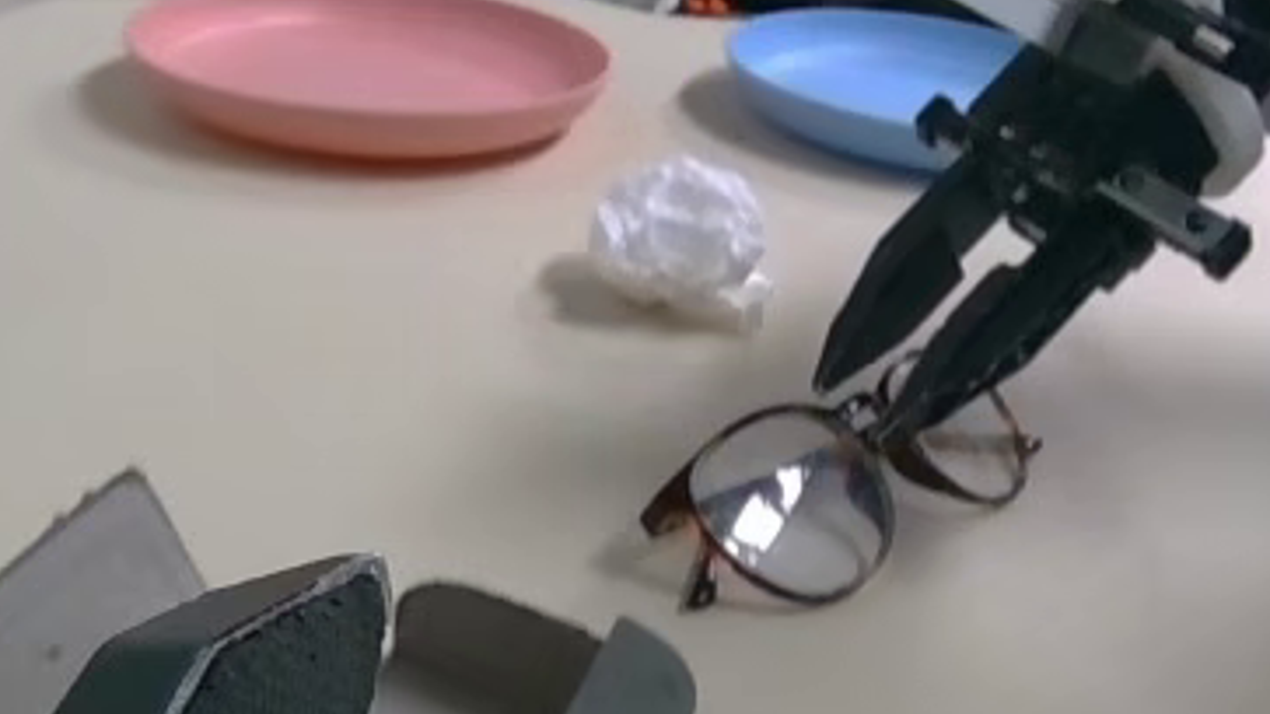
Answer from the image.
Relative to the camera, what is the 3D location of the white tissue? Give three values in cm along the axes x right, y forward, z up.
(-1.7, 41.1, 7.5)
